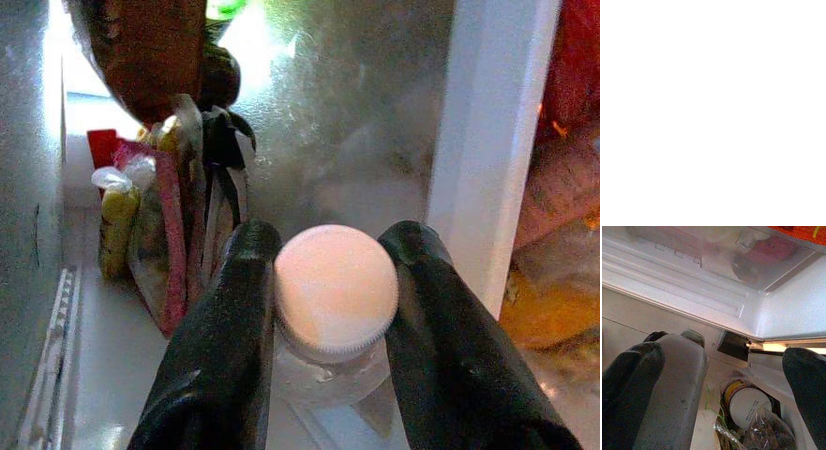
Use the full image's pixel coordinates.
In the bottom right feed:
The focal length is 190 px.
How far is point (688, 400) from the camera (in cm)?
11.7
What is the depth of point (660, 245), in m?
0.456
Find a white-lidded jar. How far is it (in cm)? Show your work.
Position in the image: (746, 403)
Opposite edges: (738, 391), (754, 414)
Size in the image = √((754 − 738)² + (414 − 391)²) = 28 px
Actual size ≈ 7.3 cm
Depth = focal length × actual size / size in the image = 190 × 7.3 / 28 = 49.5 cm
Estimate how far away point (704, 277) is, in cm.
47.1
